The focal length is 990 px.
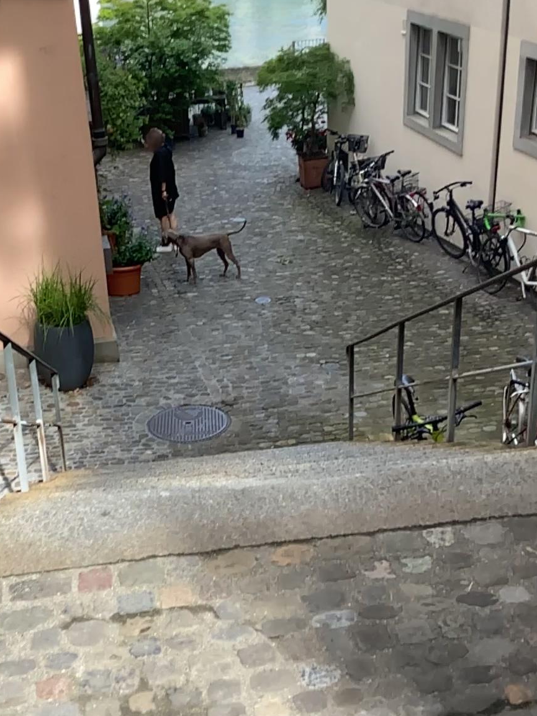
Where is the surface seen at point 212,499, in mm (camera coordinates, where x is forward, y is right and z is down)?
(3152, -179, 454)

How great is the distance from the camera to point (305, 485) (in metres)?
3.22

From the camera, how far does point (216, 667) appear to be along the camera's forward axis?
244 cm

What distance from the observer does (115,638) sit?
2.53 m

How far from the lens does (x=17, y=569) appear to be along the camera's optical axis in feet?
9.12

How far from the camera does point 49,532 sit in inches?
120

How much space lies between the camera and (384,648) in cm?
249

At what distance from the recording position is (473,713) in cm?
228

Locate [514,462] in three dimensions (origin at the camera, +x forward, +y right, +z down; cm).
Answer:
(325, 80, 34)

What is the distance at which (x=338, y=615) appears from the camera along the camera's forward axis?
2.60m

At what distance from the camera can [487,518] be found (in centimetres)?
302
